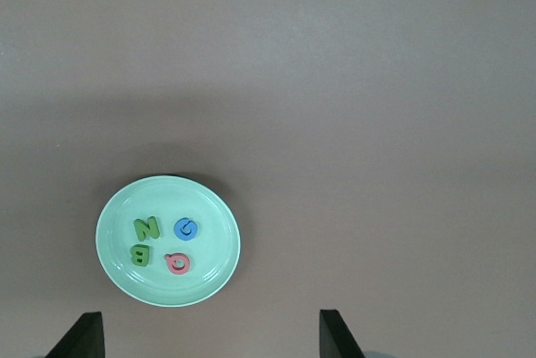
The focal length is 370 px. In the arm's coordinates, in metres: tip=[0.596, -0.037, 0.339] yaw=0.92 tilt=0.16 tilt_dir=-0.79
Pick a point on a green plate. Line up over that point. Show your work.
Green plate: at (215, 206)
Going straight down, the gripper lands at: (230, 157)
Offset right in the picture ≈ -0.023 m
Offset up in the picture ≈ -0.068 m
Picture right, in the arm's axes = (cos(yaw), sin(yaw)) = (cos(0.92), sin(0.92)) = (0.606, 0.796)
Picture up, in the arm's axes = (-sin(yaw), cos(yaw)) = (-0.796, 0.606)
Move = offset right · picture right + offset up · picture up = -0.023 · (0.606, 0.796) + (-0.068) · (-0.796, 0.606) = (0.040, -0.060) m
Target = tip + move = (0.596, -0.037) + (0.040, -0.060) = (0.636, -0.097) m
Length of the move = √(0.040² + (-0.060)²) = 0.072 m
Lined up before the move (within 0.02 m)? 0.072 ≥ 0.02, so no
